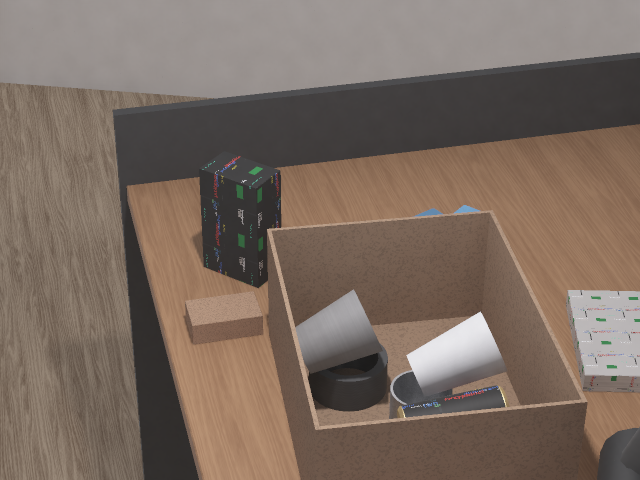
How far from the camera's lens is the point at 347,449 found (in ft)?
5.060

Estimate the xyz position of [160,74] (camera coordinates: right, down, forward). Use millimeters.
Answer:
(-491, -510, 4416)

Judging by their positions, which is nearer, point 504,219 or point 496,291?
point 496,291

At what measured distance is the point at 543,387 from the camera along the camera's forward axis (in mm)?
1707

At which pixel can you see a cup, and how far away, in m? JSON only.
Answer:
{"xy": [457, 357], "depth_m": 1.666}

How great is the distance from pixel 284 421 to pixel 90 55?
2821 mm

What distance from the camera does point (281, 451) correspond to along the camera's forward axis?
1.745 m

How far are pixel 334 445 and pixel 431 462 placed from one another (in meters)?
0.115

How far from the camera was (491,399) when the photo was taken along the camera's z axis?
1.609 metres

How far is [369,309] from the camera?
6.369ft

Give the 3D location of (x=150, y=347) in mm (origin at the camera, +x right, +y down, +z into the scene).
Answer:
(-290, 184, 2451)

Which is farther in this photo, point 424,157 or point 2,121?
point 2,121

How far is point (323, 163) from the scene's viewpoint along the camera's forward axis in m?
2.332

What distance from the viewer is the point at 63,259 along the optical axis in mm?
3681

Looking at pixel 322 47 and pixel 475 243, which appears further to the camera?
pixel 322 47

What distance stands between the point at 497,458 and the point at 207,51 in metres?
2.931

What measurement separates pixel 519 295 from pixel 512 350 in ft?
0.297

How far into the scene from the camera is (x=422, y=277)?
1926 mm
